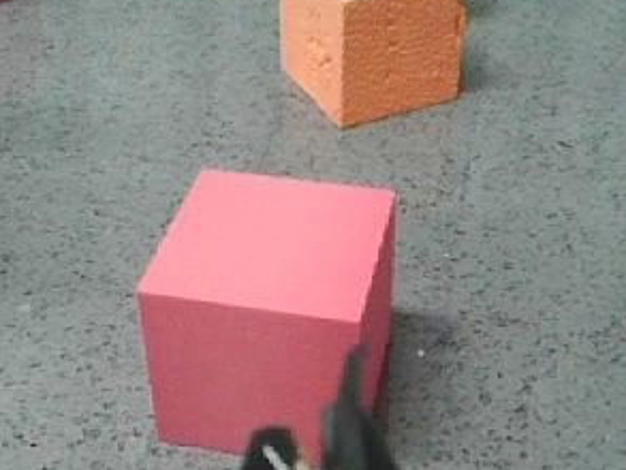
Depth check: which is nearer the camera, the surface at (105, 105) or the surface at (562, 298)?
The closer one is the surface at (562, 298).
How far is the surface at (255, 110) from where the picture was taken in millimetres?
About 471 mm from the camera.
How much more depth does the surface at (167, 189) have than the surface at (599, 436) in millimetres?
By about 107 mm.
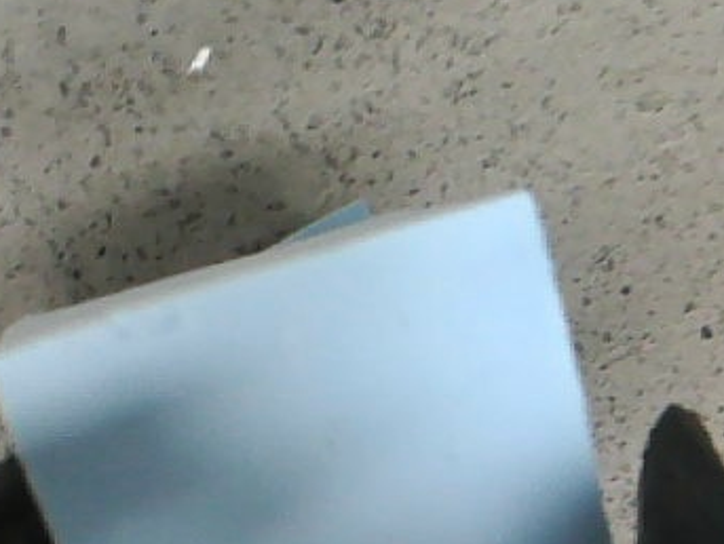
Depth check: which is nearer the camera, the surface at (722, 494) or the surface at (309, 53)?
The closer one is the surface at (722, 494).
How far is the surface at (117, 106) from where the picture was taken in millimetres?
About 228 mm from the camera.
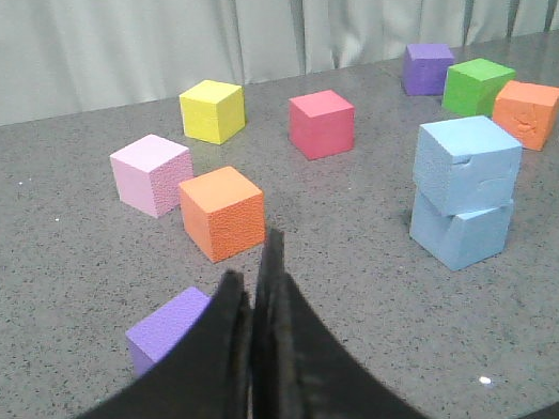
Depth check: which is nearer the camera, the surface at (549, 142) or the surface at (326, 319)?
The closer one is the surface at (326, 319).
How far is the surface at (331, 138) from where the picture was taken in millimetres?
About 643 mm from the camera.
